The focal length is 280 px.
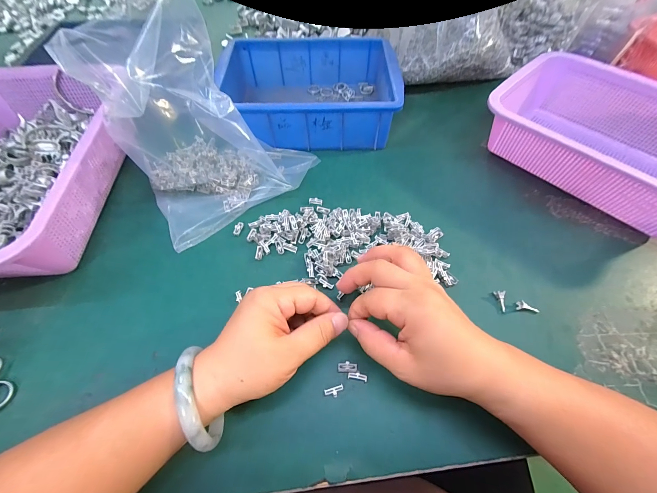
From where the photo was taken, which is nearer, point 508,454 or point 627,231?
point 508,454

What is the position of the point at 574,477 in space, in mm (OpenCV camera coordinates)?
(162, 153, 183)

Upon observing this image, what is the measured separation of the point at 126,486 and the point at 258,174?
313 millimetres

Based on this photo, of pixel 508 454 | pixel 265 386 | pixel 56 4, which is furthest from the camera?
pixel 56 4

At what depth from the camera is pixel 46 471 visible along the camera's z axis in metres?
0.16

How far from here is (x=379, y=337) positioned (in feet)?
0.69

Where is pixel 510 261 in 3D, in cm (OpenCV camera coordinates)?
(20.0, 1.7, 30.4)

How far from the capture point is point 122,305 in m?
0.28

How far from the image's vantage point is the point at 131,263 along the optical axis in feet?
0.99

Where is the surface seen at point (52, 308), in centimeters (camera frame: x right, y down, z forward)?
(-27.8, 6.2, 27.9)

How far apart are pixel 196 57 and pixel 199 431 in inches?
12.33

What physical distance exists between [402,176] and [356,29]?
338 millimetres

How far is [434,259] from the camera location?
298mm

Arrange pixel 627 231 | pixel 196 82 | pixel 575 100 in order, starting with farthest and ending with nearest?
1. pixel 575 100
2. pixel 627 231
3. pixel 196 82

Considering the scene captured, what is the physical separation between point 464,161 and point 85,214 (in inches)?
18.37

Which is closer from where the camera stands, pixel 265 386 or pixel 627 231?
pixel 265 386

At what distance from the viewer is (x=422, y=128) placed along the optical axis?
0.42m

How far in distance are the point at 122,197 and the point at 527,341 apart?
19.09 inches

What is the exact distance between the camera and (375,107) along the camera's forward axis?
1.112ft

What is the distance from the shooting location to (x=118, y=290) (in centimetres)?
28.5

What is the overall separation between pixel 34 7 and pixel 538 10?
39.26 inches

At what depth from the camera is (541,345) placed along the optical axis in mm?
258

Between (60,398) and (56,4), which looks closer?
(60,398)
